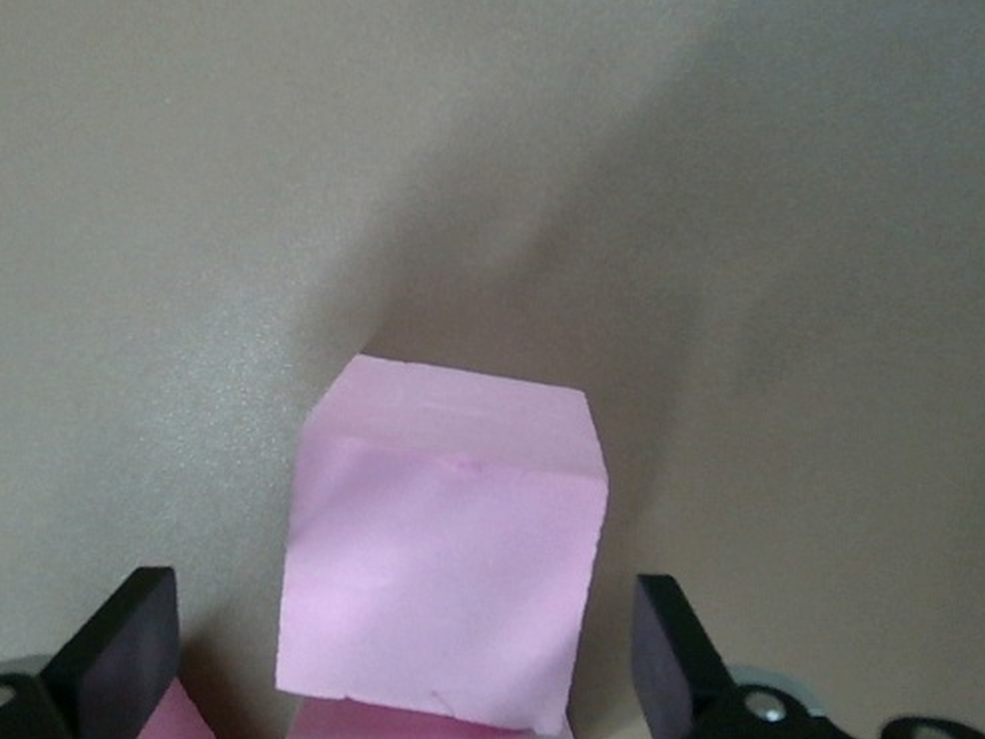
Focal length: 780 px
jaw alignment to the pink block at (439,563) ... 7 mm to the right, 13 mm up
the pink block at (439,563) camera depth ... 158 mm
